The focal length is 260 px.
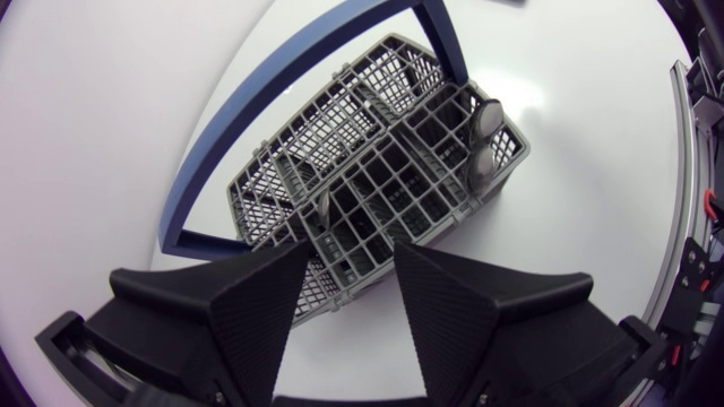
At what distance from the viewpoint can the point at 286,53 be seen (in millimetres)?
87

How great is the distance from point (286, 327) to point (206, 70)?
62.3 centimetres

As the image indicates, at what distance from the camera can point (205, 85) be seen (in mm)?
520

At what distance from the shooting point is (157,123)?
0.456m

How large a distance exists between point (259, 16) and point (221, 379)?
0.729 meters

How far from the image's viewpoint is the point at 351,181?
0.174 metres

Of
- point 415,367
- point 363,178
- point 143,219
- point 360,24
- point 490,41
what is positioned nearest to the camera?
point 360,24

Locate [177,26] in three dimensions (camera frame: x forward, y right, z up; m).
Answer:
(0.388, -0.385, 0.349)

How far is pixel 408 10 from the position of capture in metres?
0.334

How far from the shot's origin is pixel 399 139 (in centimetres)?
16.7

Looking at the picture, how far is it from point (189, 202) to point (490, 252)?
25.5cm

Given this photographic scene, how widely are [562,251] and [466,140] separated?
0.175 m

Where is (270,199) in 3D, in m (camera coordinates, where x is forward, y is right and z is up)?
(0.210, -0.068, -0.013)

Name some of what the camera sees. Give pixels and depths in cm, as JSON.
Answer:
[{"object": "basket", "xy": [373, 170], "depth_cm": 17.0}]

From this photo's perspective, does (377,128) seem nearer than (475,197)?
No

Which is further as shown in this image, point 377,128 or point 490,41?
point 490,41

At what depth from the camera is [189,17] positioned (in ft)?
1.310

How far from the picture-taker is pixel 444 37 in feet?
0.368
